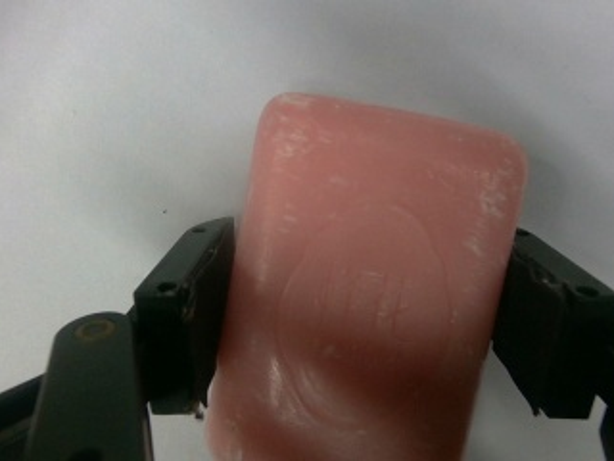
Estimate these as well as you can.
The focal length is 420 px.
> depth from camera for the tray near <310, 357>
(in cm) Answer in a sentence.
I can't find the tray in this picture.
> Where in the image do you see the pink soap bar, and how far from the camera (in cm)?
<377, 279>, 6.8 cm
